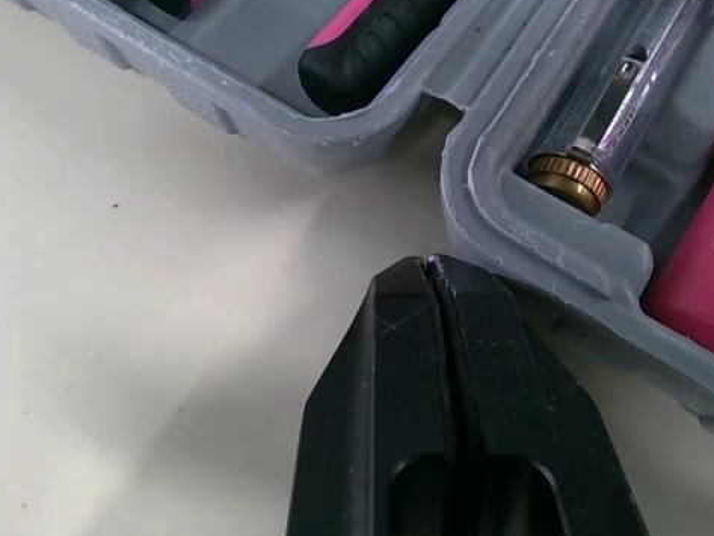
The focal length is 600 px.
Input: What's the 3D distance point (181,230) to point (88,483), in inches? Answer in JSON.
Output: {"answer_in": 1.8}
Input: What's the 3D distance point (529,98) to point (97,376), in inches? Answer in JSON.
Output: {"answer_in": 3.3}
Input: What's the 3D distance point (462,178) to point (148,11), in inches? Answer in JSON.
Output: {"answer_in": 2.6}
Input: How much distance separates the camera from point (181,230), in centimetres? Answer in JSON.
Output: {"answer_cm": 11.1}
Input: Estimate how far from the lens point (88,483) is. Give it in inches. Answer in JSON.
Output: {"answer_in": 3.8}
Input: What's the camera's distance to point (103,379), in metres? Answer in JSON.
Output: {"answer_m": 0.103}
